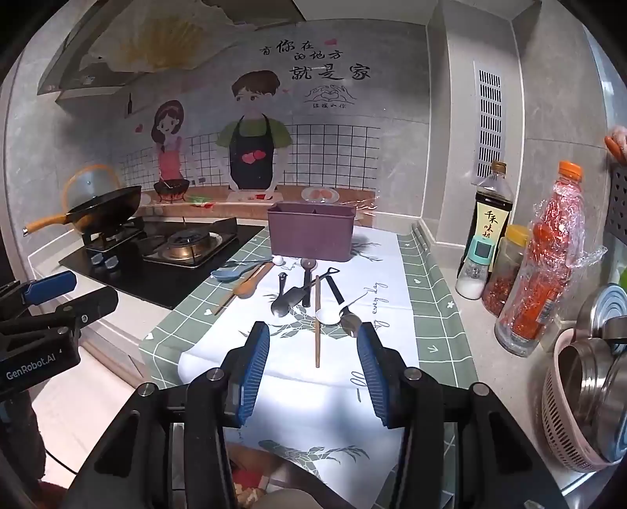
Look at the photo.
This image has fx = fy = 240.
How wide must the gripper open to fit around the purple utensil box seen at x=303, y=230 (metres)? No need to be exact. 0.18 m.
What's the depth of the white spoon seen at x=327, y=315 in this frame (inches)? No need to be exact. 14 in.
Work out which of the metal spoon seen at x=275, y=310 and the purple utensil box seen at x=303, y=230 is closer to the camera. The metal spoon.
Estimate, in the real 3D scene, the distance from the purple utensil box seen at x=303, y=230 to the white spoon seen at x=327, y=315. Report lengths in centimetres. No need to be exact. 21 cm.
